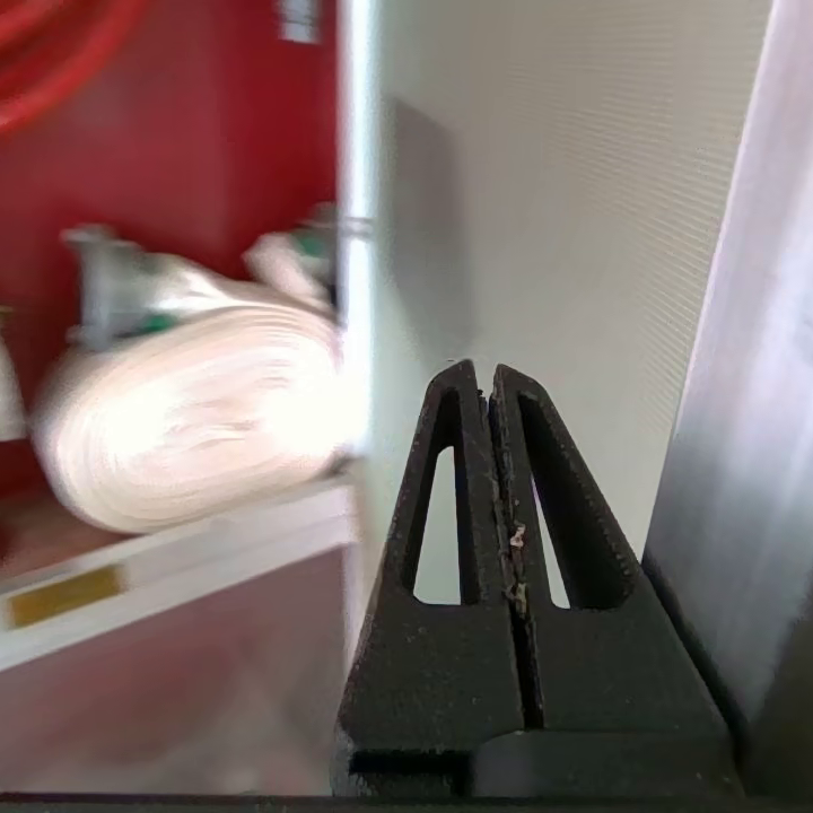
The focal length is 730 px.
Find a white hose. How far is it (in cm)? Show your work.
Position in the image: (191, 419)
Edge pixels: (39, 457), (337, 357)
Span in the image = √((337 - 39)² + (457 - 357)²) = 314 px
Real span ≈ 27.4 cm
Depth = focal length × real span / span in the image = 730 × 27.4 / 314 = 63.7 cm
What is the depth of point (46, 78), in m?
0.506
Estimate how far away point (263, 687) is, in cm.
80.0
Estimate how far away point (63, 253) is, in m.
0.655
